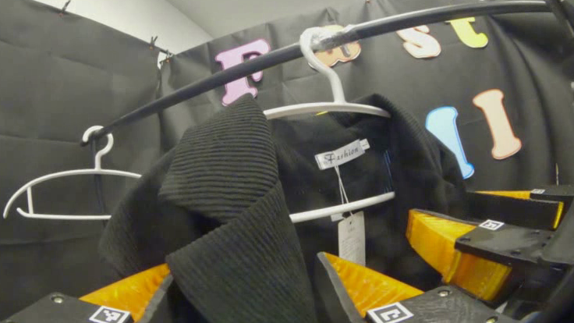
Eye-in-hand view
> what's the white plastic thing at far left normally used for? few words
hanging up clothes
> How far is the black clothes rail at <219, 81> from where the picture was taken (centimeters)? Leave out the unit.
28.1
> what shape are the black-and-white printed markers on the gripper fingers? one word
Square
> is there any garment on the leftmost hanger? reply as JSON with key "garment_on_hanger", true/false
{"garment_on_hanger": false}
> How far from the black clothes rail at <219, 81> is the surface at <277, 11> (centimeters)? Leave out the unit.
262.1
> Judging from the image, how far is the surface at <93, 269> from the black ribbed-knit jacket at <235, 225> (centimeters)? Leave out the unit.
95.3
